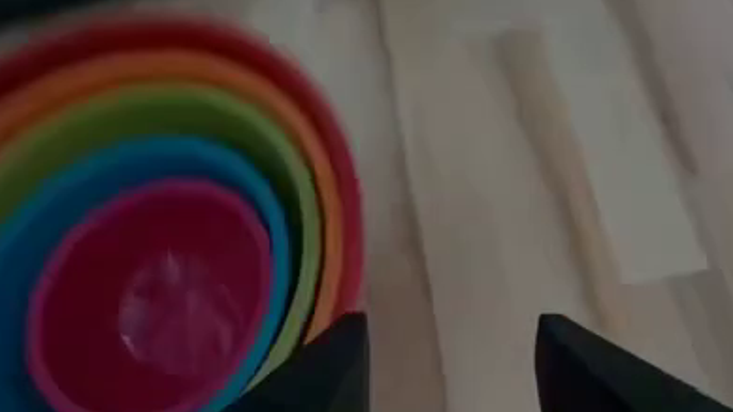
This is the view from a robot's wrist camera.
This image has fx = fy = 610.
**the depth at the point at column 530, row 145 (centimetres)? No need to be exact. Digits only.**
35

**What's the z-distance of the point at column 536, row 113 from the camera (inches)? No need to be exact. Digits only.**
14

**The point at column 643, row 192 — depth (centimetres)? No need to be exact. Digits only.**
32

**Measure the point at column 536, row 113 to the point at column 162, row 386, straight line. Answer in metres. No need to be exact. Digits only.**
0.25

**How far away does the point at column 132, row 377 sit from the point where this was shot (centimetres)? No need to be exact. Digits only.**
30

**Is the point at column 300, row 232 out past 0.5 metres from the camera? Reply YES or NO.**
NO.

